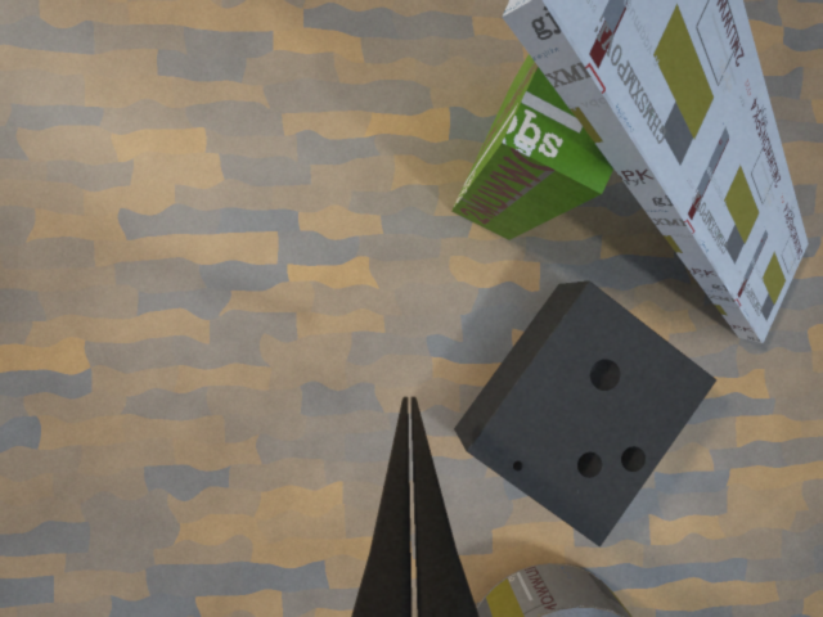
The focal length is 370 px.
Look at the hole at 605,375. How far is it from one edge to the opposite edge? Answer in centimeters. 1.4
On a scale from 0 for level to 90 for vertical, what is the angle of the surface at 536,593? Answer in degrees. 90
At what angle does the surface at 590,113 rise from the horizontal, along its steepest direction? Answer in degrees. 90
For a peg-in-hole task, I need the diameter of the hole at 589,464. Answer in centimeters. 1.1
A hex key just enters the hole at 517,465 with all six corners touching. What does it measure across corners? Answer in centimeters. 0.4
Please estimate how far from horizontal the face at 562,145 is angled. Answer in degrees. 0
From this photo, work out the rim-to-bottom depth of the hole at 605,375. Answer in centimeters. 0.9
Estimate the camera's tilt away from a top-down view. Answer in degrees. 4
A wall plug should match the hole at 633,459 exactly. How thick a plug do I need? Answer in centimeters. 1.1
